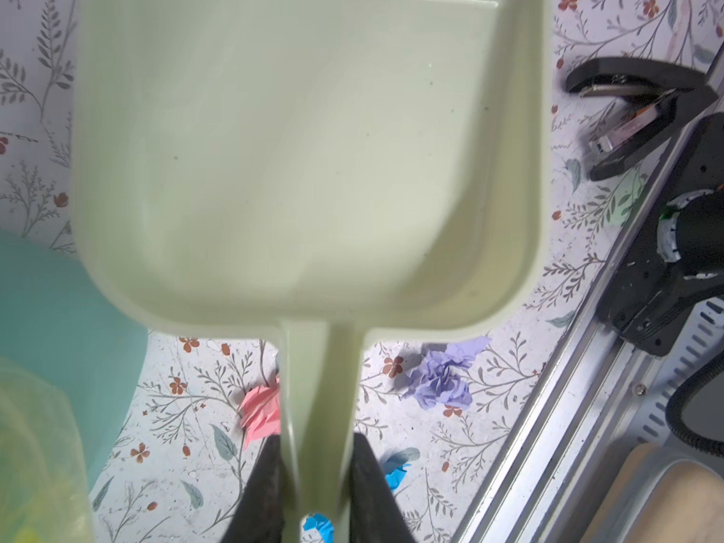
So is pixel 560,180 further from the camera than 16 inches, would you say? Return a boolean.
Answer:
False
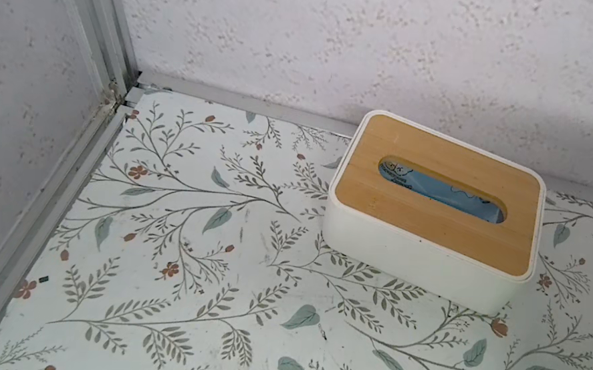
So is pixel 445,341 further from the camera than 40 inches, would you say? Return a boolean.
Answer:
False
